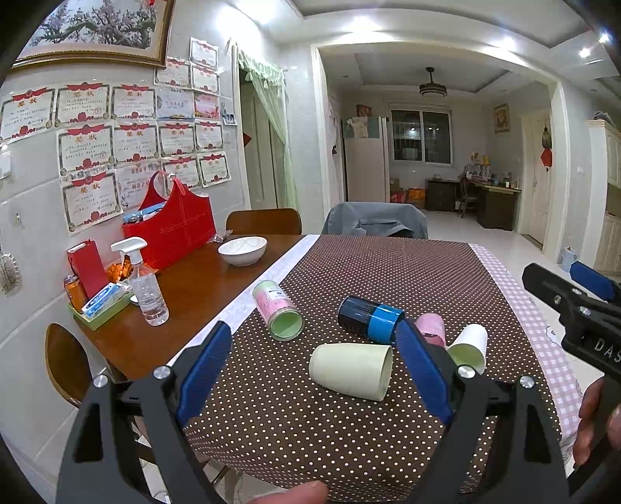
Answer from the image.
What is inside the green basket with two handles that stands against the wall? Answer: The basket is red, not green.
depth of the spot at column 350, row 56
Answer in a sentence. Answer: Relative to the camera, the spot at column 350, row 56 sits at a depth of 2364 millimeters.
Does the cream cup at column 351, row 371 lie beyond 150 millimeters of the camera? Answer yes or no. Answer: Yes.
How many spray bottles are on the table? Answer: One.
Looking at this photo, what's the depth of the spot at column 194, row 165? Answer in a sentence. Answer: From where the picture was taken, the spot at column 194, row 165 is about 1149 millimeters away.
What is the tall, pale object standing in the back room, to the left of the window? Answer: It is a refrigerator.
